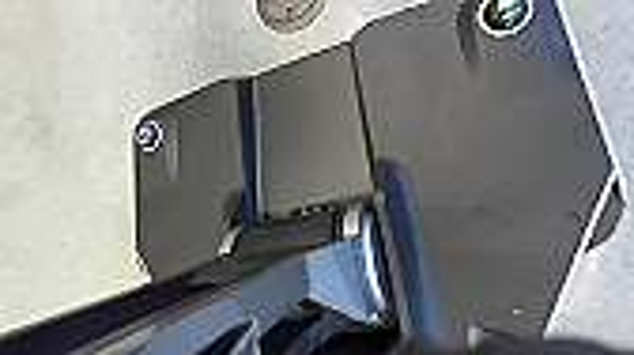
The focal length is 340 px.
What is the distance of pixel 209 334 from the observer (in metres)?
0.170

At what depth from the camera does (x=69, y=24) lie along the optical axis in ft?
3.451

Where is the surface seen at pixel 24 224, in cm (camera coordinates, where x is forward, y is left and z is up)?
(109.6, 94.2, -15.1)

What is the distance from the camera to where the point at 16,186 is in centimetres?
111.5

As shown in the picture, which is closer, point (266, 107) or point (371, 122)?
point (371, 122)

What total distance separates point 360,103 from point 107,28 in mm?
901

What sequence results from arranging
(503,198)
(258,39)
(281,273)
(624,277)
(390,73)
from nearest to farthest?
1. (281,273)
2. (503,198)
3. (390,73)
4. (624,277)
5. (258,39)

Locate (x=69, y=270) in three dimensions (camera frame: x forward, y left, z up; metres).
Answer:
(1.009, 0.732, -0.274)

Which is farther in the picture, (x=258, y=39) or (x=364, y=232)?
(x=258, y=39)

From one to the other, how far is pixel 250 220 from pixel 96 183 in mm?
735

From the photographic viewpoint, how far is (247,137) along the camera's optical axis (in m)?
0.523

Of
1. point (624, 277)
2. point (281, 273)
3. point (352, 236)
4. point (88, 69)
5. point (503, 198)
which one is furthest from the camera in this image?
point (88, 69)

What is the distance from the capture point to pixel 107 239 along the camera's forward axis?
96.6cm

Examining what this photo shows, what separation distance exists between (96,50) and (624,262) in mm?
1325

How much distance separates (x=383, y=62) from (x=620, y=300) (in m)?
0.527

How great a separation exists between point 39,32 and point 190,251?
3.601 ft

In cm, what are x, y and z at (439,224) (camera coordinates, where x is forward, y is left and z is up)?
(37.7, -13.6, -5.2)

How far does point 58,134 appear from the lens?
1.053 meters

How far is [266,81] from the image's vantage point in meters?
0.563

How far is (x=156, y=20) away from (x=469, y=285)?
0.979 m

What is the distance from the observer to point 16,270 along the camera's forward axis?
1098 mm

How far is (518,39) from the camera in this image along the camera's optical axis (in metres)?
0.373

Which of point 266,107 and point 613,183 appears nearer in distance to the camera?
point 613,183
